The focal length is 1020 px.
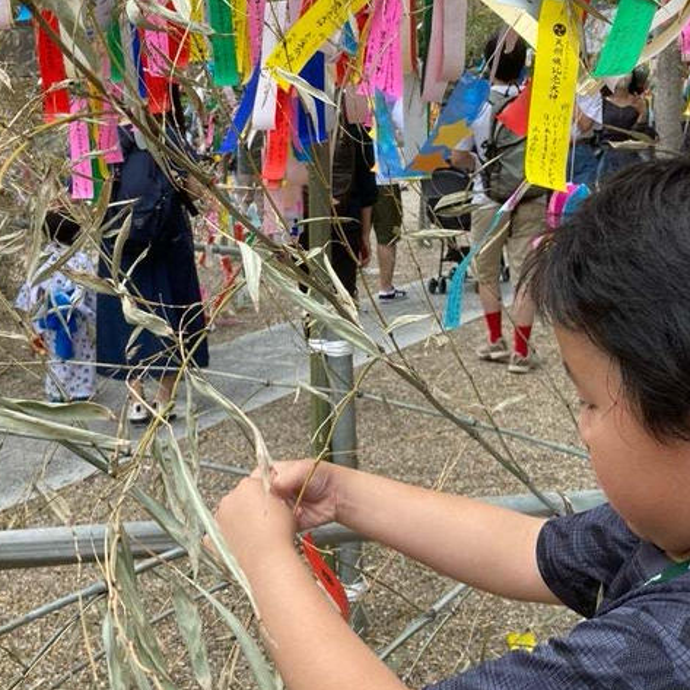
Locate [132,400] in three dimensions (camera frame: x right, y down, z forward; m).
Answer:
(-0.20, 0.05, 0.96)

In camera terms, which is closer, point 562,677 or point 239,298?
point 562,677

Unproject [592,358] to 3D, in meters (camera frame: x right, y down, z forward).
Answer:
(0.19, 0.01, 0.80)

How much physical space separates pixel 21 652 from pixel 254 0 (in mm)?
1594

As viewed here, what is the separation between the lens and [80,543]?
1.07 metres

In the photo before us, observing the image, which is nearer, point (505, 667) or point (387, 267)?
point (505, 667)

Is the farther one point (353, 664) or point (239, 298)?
point (239, 298)

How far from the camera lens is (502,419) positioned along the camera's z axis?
409 centimetres

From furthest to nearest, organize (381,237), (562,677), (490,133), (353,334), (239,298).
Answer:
(381,237) > (490,133) > (239,298) > (353,334) > (562,677)

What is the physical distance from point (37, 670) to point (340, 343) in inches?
42.1

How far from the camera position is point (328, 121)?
1.91 m

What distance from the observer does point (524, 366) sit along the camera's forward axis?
15.1 ft

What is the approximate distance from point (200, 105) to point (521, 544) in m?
0.65

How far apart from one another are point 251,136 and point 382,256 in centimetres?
405

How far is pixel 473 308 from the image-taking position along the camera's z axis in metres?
6.18

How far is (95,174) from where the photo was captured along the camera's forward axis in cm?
214

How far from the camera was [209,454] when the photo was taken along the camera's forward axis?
3.76 m

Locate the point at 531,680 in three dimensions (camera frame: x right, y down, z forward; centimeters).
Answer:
(13, 23, 71)

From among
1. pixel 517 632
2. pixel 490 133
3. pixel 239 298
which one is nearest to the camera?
pixel 239 298

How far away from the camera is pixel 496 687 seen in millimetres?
712

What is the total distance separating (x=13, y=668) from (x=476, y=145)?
2.49 m

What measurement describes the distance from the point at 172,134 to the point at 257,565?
894 mm

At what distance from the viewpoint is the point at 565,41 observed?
1075mm
